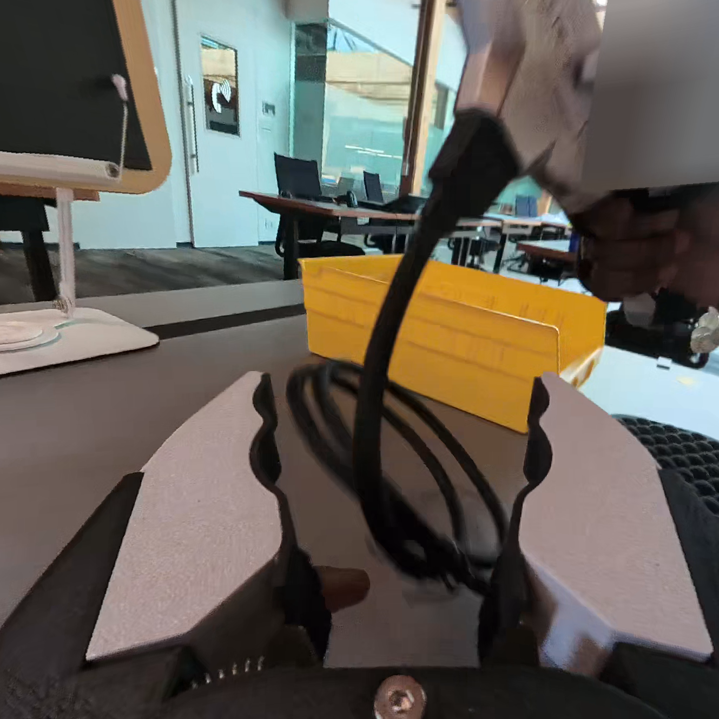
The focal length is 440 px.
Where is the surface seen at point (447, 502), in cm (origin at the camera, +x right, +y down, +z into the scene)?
(5.9, 9.5, 27.4)

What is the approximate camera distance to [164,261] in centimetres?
446.2

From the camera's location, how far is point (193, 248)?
17.307ft

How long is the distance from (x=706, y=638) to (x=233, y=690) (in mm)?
61

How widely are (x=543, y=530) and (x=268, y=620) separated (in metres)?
0.05

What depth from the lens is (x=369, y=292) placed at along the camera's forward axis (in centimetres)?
43.5

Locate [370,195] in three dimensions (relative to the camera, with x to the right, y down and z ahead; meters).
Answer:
(0.137, -1.529, 4.337)

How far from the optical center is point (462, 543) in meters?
0.24

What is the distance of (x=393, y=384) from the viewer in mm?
434

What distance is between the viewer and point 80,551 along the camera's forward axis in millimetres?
74

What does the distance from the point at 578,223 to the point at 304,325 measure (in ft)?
1.48

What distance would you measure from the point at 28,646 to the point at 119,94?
20.53 inches

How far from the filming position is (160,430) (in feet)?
1.09

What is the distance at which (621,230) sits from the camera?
194mm

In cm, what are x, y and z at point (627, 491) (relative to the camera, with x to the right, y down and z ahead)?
(5.1, 2.5, 7.5)

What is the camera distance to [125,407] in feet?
1.19
